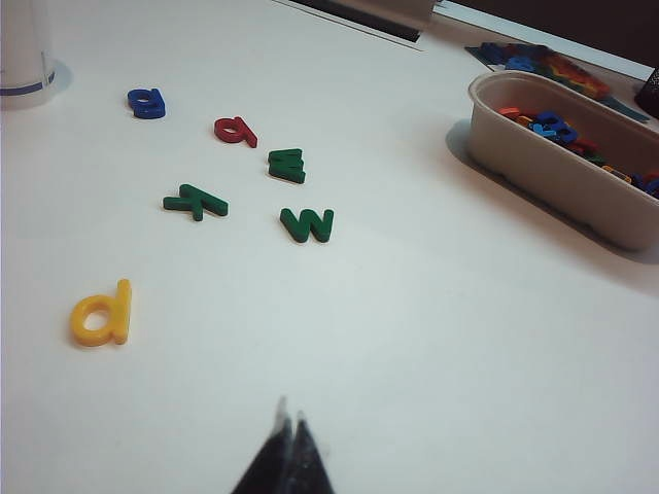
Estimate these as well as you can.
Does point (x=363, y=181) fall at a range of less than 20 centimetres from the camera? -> No
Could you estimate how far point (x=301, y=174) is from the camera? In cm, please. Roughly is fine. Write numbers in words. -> Thirty centimetres
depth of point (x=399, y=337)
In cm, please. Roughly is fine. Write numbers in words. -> Twenty-three centimetres
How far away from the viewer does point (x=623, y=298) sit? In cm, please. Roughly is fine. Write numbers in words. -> Twenty-nine centimetres
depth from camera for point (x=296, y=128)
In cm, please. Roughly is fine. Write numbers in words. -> Thirty-five centimetres
